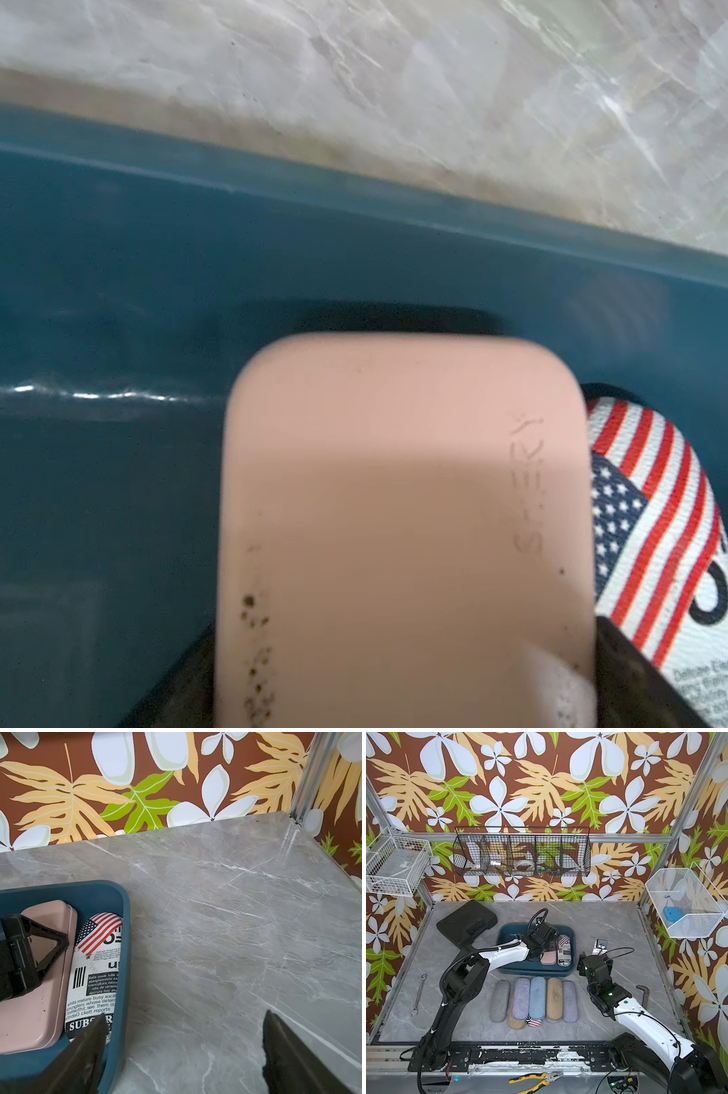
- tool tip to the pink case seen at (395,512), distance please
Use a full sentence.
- The pink case seen at (395,512) is located 35 millimeters from the end effector's fingertips.
